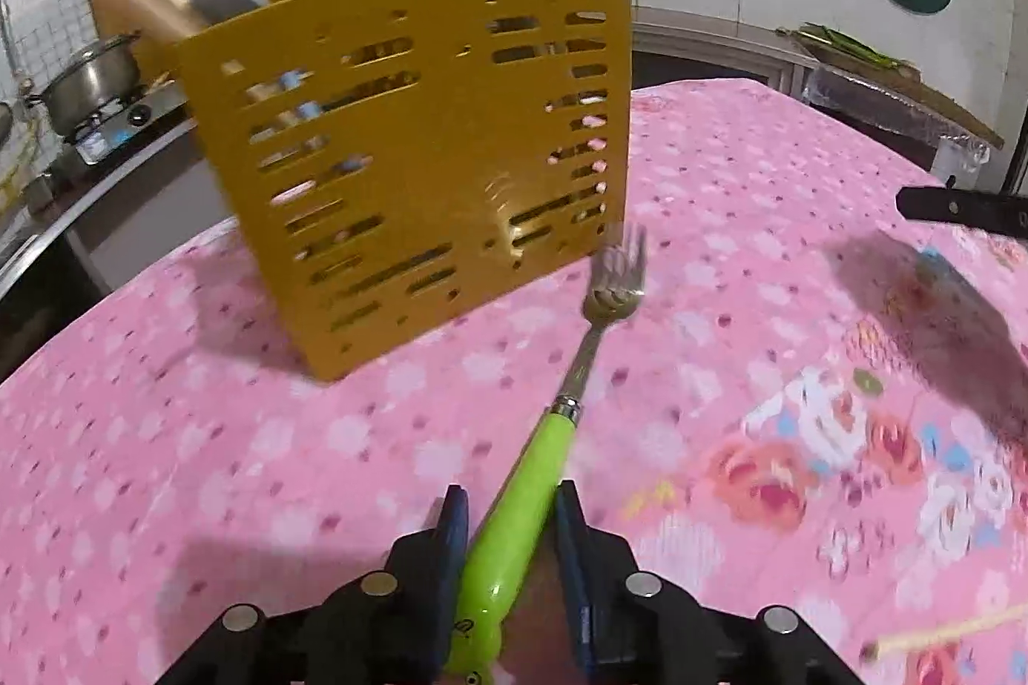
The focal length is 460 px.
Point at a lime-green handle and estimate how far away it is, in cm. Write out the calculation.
Position in the image: (498, 559)
Opposite edges: (477, 538), (531, 556)
Size in pixels = √((531 − 477)² + (556 − 538)²) = 57 px
Physical size ≈ 1.4 cm
Depth = focal length × physical size / size in pixels = 460 × 1.4 / 57 = 11.3 cm
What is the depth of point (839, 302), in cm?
17.0
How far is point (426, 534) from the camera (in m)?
0.098
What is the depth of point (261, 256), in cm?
11.7
